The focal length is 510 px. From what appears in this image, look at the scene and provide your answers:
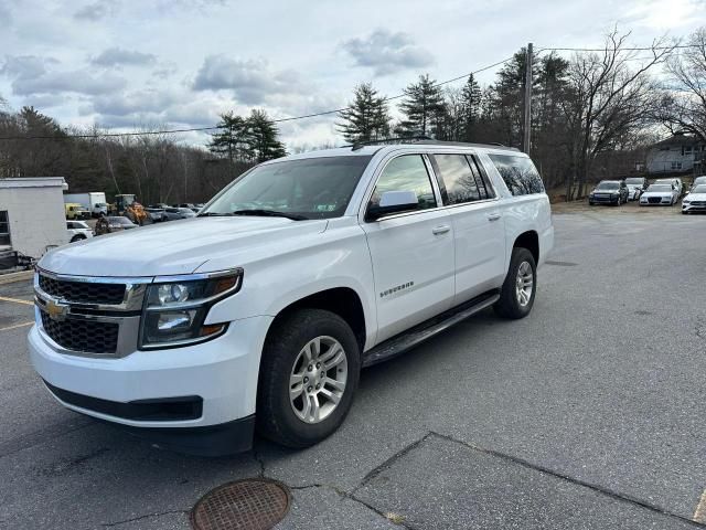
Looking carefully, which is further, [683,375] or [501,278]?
[501,278]

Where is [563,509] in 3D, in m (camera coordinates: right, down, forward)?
(1.04, 1.21, 2.53)

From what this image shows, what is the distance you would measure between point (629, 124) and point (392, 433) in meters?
44.5

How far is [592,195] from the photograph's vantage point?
104ft

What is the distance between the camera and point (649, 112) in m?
40.4

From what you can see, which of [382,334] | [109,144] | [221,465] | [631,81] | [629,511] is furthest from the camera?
[109,144]

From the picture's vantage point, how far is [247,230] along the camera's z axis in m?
3.16

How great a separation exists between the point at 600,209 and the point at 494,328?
89.8 ft

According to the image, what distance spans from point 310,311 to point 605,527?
1.87m

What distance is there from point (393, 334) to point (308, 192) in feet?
4.16

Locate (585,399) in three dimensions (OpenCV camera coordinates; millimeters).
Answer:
(1712, 988, 3764)

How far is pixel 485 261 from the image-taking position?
4.96m

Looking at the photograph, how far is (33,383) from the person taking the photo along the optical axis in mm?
4531

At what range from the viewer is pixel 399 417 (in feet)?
11.7

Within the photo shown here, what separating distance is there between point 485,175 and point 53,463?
4398 mm

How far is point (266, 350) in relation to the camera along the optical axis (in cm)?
287

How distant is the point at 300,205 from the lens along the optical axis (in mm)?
3781

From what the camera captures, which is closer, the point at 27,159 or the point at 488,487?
the point at 488,487

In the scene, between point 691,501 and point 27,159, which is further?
point 27,159

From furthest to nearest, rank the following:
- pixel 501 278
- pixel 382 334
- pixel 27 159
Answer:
1. pixel 27 159
2. pixel 501 278
3. pixel 382 334

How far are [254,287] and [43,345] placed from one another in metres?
1.37

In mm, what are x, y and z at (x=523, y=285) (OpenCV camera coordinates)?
(1984, 238, 5941)

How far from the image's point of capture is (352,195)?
12.1 feet
